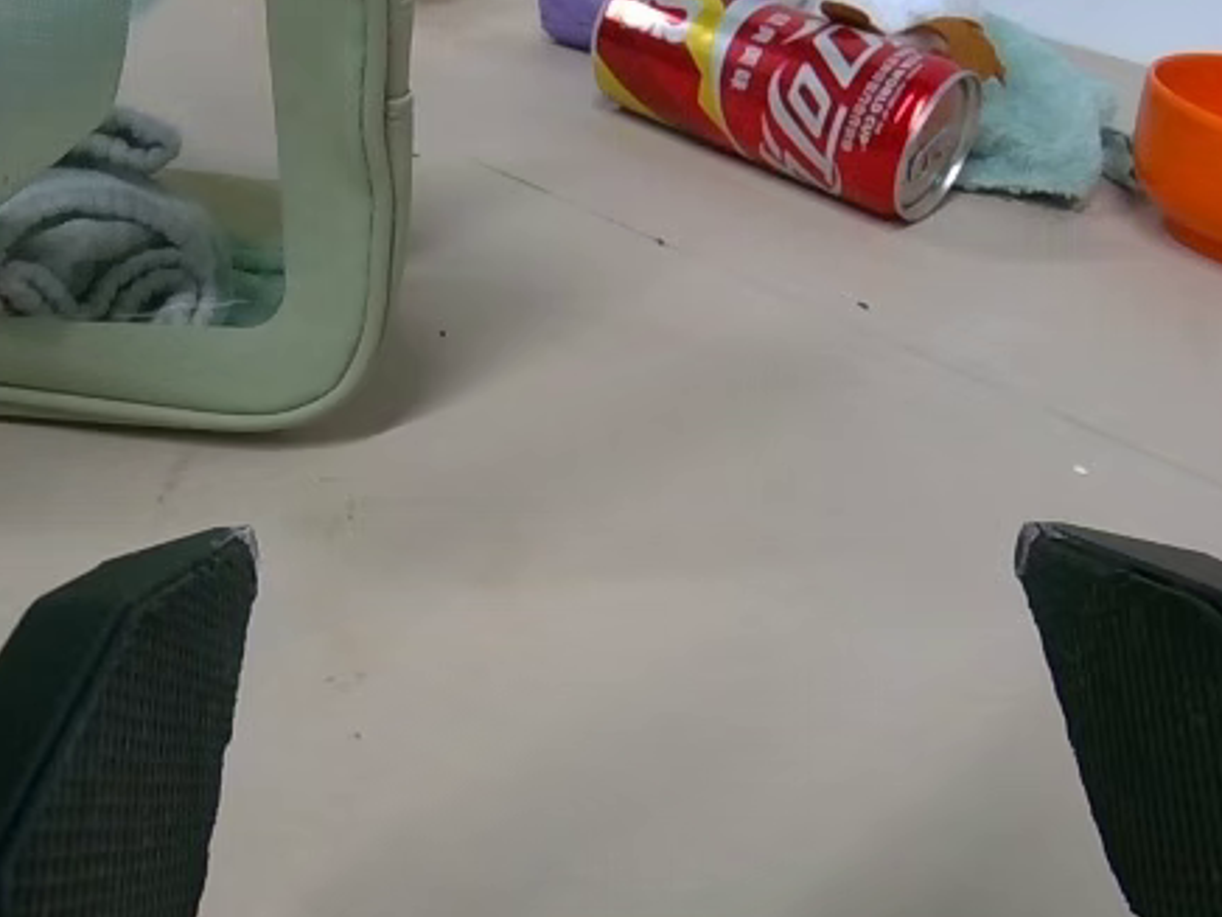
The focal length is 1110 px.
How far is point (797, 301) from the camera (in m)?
0.331
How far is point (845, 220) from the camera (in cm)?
37.8
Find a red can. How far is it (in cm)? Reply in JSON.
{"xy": [861, 113], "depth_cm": 36.2}
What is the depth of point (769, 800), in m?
0.183
